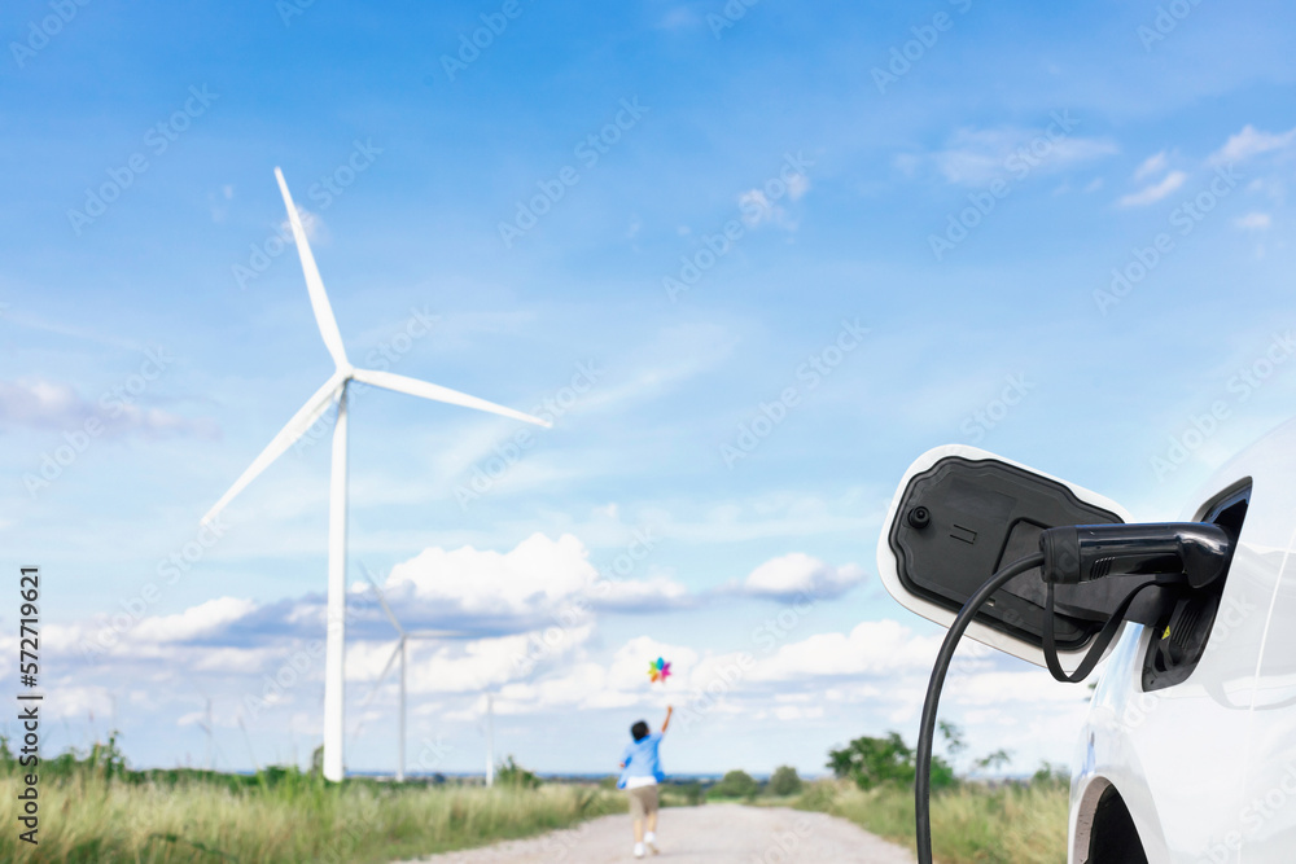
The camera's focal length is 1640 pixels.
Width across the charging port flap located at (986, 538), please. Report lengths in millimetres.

Approximately 167 mm.

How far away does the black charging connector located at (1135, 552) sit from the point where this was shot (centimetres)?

150.0 cm.

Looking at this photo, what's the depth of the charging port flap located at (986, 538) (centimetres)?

154.3 cm.

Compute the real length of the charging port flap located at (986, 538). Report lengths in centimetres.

25.5 cm or so.

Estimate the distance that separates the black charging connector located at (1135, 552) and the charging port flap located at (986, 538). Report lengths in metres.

approx 0.135 m

